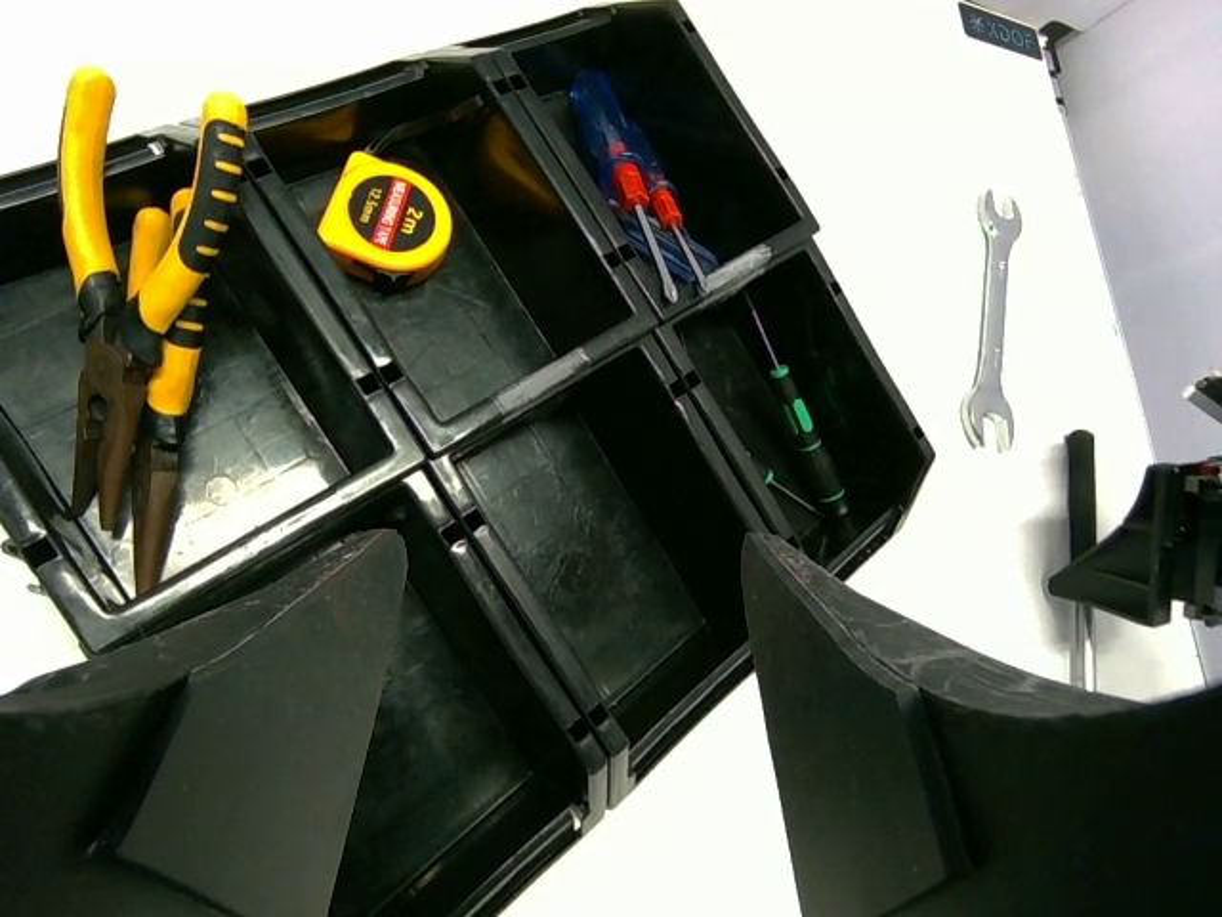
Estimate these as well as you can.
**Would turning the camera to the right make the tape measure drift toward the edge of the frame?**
Yes

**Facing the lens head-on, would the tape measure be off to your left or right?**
Right

